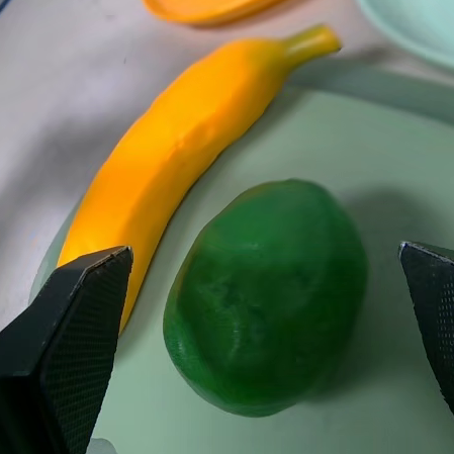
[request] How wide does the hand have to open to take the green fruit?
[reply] 2.0 inches
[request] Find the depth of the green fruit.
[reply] 3.9 inches
